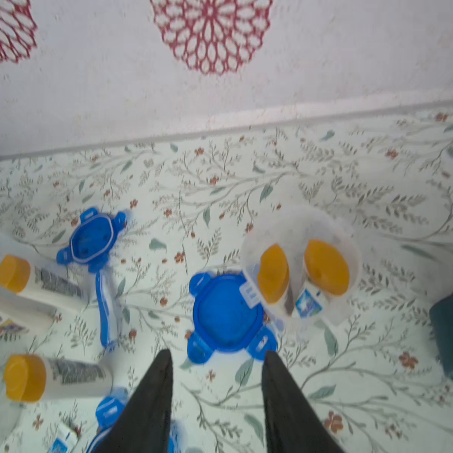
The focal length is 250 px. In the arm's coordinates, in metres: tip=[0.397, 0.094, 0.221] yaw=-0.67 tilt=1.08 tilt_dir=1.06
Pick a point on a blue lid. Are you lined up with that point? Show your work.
Blue lid: at (231, 329)
Going straight down, the gripper lands at: (273, 391)
Gap right in the image ≈ -0.042 m
Gap up in the image ≈ 0.060 m
Image right, in the arm's axes = (cos(yaw), sin(yaw)) = (cos(-0.67), sin(-0.67)) = (0.784, -0.621)
Image up, in the arm's axes = (-sin(yaw), cos(yaw)) = (0.621, 0.784)
Move = gap right × image right + gap up × image up = -0.042 × (0.784, -0.621) + 0.060 × (0.621, 0.784) = (0.004, 0.073) m
Target = tip + move = (0.397, 0.094) + (0.004, 0.073) = (0.401, 0.167) m
Length of the move = √(0.004² + 0.073²) = 0.073 m
Lined up (within 0.02 m)? 0.073 ≥ 0.02, so no
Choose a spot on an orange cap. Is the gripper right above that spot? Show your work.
Orange cap: at (25, 372)
Going straight down, the gripper lands at: (273, 391)
Gap right in the image ≈ -0.195 m
Gap up in the image ≈ 0.008 m
Image right, in the arm's axes = (cos(yaw), sin(yaw)) = (cos(-0.67), sin(-0.67)) = (0.784, -0.621)
Image up, in the arm's axes = (-sin(yaw), cos(yaw)) = (0.621, 0.784)
Move = gap right × image right + gap up × image up = -0.195 × (0.784, -0.621) + 0.008 × (0.621, 0.784) = (-0.148, 0.127) m
Target = tip + move = (0.397, 0.094) + (-0.148, 0.127) = (0.249, 0.221) m
Length of the move = √((-0.148)² + 0.127²) = 0.195 m
Lined up (within 0.02 m)? 0.195 ≥ 0.02, so no
